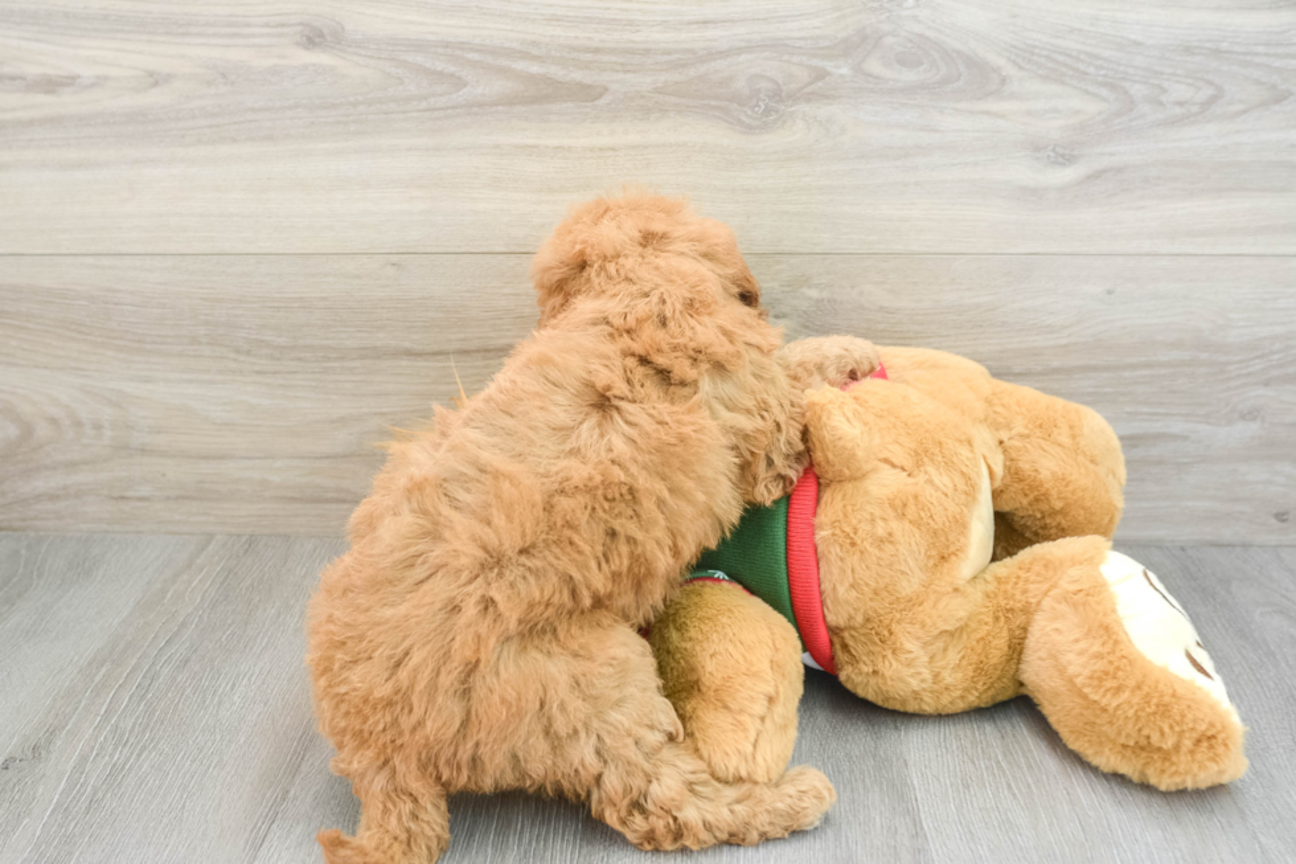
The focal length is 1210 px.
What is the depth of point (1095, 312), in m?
0.734
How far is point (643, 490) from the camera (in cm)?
52.0
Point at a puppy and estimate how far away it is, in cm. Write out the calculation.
Position in the image: (567, 549)
Opposite edges: (425, 862), (710, 221)
Span in the image = √((710 - 425)² + (862 - 221)²) = 702 px
Real span ≈ 30.4 cm
Distance from the camera = focal length × real span / span in the image = 1210 × 30.4 / 702 = 52.4 cm
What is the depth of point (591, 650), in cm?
52.4
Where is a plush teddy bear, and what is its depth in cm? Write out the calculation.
Position in the image: (946, 584)
Opposite edges: (708, 552), (1194, 631)
Span in the image = √((1194 - 708)² + (631 - 552)²) = 492 px
Real span ≈ 24.2 cm
Distance from the camera = focal length × real span / span in the image = 1210 × 24.2 / 492 = 59.5 cm
